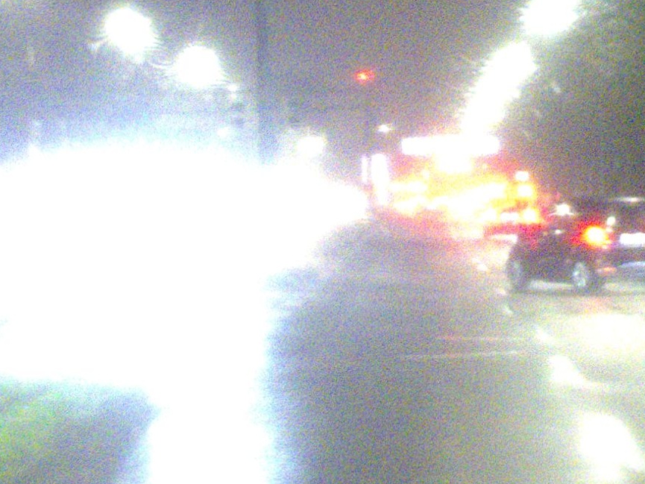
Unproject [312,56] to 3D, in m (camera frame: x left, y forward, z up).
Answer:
(0.17, 42.18, 3.04)

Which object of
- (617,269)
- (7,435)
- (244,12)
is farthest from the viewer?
(244,12)

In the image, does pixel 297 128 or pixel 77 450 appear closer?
pixel 77 450

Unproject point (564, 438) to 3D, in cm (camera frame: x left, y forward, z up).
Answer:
(-150, 1587, -122)

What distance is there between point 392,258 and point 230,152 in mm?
3185

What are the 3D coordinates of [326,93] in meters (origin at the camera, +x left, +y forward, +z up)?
(-0.07, 42.32, 2.44)

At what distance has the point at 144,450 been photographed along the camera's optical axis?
1564 cm

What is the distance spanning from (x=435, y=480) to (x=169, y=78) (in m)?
28.7

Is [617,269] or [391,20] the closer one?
[617,269]

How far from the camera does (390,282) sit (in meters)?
42.2

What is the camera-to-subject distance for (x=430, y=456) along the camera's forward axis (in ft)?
50.2

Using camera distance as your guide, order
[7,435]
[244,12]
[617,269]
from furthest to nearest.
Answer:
[244,12] → [617,269] → [7,435]

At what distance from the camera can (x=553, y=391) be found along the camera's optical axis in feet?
65.0

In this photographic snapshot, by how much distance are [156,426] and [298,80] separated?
2563cm

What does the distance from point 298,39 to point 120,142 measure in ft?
11.1

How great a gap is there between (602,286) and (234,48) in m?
7.43

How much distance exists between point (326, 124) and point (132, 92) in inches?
128

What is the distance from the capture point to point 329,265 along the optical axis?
4228cm

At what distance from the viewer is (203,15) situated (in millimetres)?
42236

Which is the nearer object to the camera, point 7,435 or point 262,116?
point 7,435

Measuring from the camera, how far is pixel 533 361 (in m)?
22.2

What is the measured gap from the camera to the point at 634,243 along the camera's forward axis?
1546 inches

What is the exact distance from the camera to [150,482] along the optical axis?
1386 centimetres
